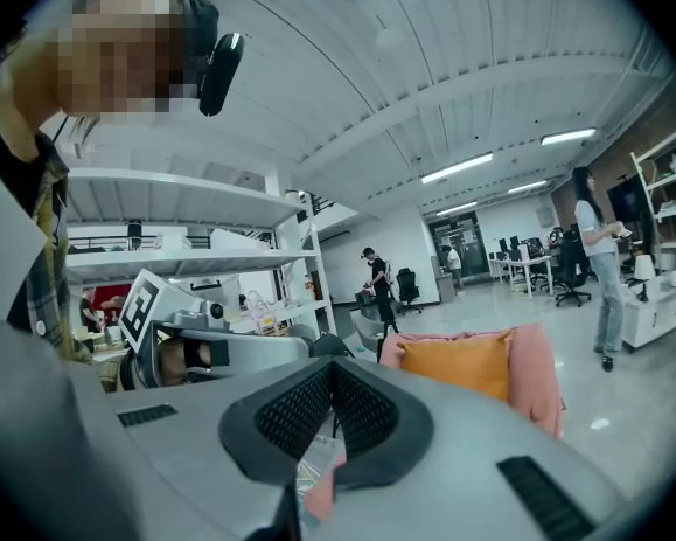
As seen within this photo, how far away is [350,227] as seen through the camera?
5.259 meters

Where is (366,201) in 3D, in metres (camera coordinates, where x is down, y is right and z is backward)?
(-1.596, 0.652, -3.890)

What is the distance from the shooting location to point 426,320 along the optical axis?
337.9 centimetres

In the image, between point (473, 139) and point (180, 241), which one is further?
point (473, 139)

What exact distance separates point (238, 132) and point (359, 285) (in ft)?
15.073

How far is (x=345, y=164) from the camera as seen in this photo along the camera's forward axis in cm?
251.1

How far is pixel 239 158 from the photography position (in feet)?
5.123

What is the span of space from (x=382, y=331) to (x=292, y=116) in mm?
2494

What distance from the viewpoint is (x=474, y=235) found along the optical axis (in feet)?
15.799

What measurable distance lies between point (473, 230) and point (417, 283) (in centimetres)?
281.2

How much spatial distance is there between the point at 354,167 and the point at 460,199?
3.782 metres

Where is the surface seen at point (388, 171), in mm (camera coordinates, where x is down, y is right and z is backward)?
(-1808, 920, -2892)

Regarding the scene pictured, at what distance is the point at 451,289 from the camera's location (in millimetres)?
4246

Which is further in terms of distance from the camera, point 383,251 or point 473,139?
point 383,251

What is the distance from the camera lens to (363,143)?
6.837 feet

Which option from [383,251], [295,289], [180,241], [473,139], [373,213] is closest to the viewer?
[180,241]

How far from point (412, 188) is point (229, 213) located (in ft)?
12.519

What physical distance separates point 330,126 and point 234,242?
407.3cm

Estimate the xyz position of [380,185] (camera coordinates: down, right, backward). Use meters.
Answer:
(-1.767, 0.876, -3.384)

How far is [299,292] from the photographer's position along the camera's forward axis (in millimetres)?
1774

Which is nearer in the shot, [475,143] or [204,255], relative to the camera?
[204,255]

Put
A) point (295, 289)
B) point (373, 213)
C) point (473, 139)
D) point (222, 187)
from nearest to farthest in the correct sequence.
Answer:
point (222, 187)
point (295, 289)
point (473, 139)
point (373, 213)

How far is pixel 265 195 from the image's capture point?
1.164 metres
